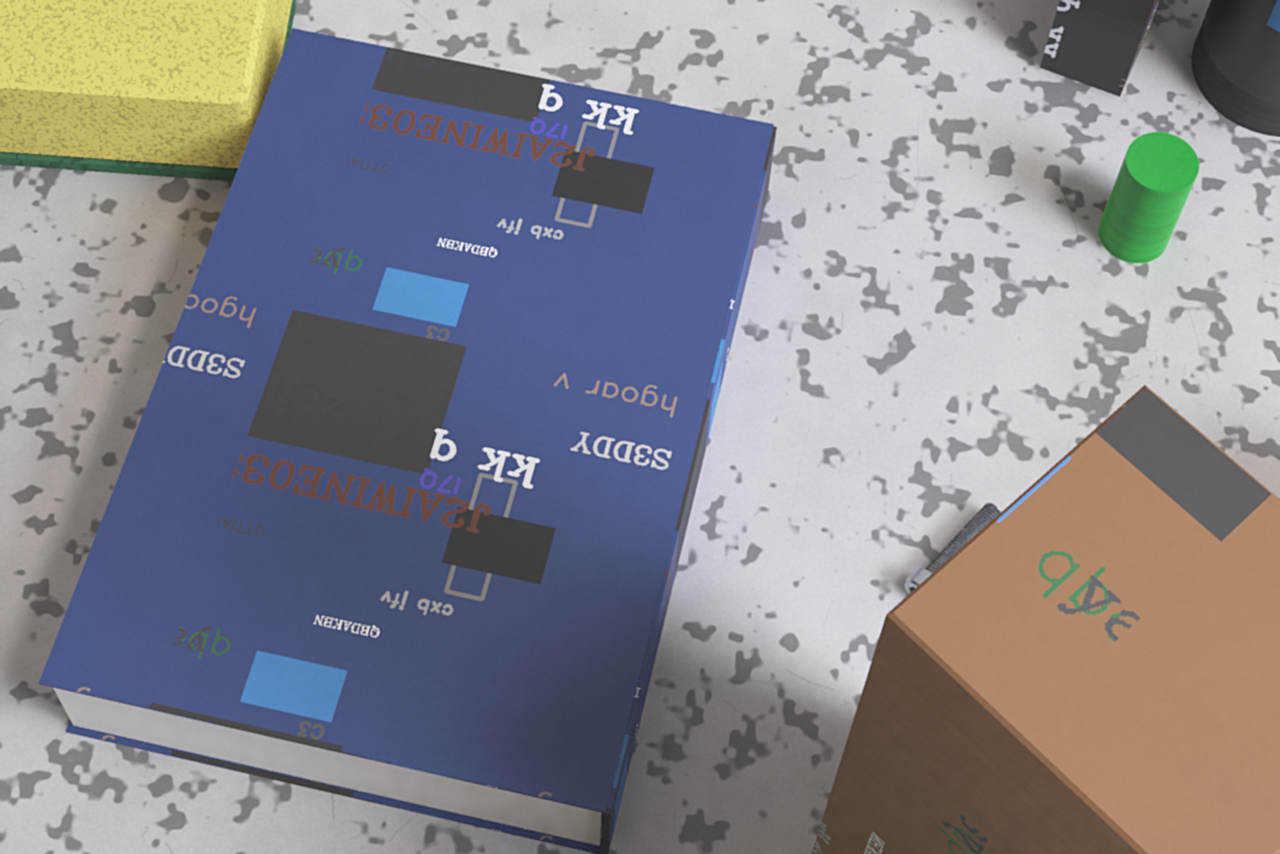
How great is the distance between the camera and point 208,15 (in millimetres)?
625

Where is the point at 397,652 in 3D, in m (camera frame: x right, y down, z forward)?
(-0.060, 0.056, 0.540)

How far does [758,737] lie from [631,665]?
0.05 metres

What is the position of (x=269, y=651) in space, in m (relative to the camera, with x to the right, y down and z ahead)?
(-0.091, 0.055, 0.539)

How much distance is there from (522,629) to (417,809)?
0.180ft

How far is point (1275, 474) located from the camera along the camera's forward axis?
609mm

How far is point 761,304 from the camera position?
0.63 meters

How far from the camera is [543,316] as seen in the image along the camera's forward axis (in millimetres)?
588

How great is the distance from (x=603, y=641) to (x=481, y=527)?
0.04 meters

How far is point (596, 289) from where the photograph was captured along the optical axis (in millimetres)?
593

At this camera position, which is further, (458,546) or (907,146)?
(907,146)

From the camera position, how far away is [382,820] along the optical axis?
1.817 feet

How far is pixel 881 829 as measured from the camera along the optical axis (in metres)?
0.44

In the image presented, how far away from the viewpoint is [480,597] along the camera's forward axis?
21.56 inches

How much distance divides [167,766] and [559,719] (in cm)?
10.6

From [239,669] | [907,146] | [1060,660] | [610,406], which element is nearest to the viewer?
[1060,660]

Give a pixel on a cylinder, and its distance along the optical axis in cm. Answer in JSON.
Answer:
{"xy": [1148, 197], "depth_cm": 61.4}

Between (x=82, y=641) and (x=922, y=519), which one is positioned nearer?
(x=82, y=641)
